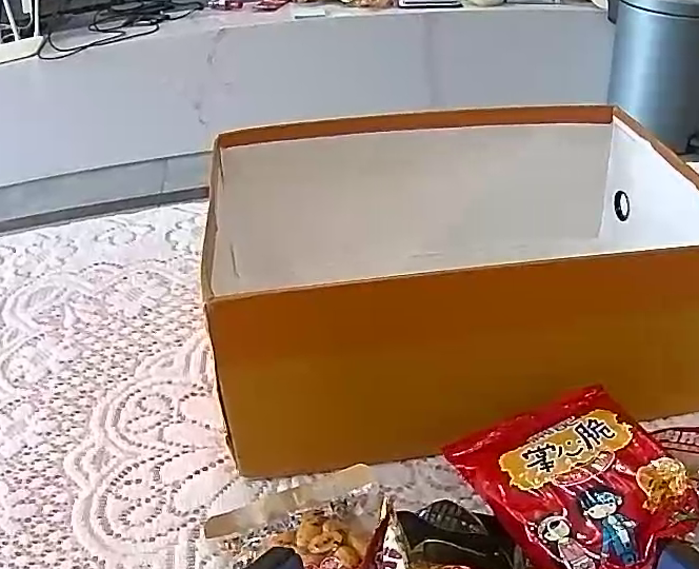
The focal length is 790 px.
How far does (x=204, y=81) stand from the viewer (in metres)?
1.791

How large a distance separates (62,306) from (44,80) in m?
1.331

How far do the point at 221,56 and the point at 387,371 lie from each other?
5.002 ft

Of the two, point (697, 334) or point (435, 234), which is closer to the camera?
point (697, 334)

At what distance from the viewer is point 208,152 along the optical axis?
1.881 meters

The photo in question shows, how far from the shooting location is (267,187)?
55.5 cm

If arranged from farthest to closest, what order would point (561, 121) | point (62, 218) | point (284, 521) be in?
point (62, 218), point (561, 121), point (284, 521)

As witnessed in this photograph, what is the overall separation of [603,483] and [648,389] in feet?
0.358

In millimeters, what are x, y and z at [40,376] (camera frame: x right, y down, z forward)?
(-214, 57, 510)

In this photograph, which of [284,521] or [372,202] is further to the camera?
[372,202]

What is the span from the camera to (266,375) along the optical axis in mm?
380

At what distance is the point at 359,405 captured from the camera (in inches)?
15.66

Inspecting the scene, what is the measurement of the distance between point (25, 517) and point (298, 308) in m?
0.202

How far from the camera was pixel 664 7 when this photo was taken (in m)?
1.613

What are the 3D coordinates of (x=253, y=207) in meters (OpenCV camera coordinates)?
(-0.070, -0.056, 0.562)

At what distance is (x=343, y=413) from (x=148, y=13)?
176.9 centimetres

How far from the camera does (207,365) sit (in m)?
0.509

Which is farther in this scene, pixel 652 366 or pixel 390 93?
pixel 390 93

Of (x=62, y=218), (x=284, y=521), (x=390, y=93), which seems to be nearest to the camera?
(x=284, y=521)

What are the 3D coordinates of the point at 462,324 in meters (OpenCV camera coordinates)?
(0.055, 0.019, 0.378)

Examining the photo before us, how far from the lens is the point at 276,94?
1831 millimetres

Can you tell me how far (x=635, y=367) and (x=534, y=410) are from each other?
2.79 inches

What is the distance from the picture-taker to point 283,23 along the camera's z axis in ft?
5.722
